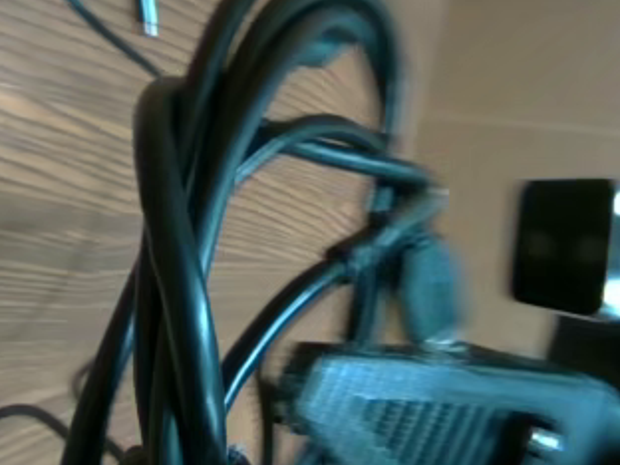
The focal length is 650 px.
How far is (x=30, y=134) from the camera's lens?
318 mm

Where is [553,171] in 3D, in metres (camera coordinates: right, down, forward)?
(0.309, -0.077, 0.904)

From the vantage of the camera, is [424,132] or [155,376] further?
[424,132]

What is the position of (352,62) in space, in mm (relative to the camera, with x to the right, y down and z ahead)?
(42, -177, 698)

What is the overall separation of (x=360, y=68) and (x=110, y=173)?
1.349 feet

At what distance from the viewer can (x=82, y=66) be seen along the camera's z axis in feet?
1.126

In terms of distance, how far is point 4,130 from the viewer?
301 millimetres

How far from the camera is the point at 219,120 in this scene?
99 mm

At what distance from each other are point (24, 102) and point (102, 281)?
4.98 inches

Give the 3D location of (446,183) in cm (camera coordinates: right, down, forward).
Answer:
(18.5, -6.7, 95.3)

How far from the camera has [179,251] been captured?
3.35 inches

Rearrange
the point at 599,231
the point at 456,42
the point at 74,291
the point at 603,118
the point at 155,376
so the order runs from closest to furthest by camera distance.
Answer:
the point at 155,376
the point at 599,231
the point at 74,291
the point at 603,118
the point at 456,42

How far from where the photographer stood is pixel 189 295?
83 millimetres

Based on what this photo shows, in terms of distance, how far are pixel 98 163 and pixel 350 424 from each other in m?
0.282

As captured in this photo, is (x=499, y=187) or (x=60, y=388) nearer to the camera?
(x=60, y=388)

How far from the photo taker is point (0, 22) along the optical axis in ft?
0.947

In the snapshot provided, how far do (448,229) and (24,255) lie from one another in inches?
27.82

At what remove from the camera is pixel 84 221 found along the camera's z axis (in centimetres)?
36.6

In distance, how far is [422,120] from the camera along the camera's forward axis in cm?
97.2

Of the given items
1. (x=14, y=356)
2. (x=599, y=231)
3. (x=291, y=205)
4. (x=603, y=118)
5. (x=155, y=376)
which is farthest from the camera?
(x=603, y=118)

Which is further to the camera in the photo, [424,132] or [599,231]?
[424,132]

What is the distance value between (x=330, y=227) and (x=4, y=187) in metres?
0.457

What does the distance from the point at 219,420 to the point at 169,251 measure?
23 millimetres
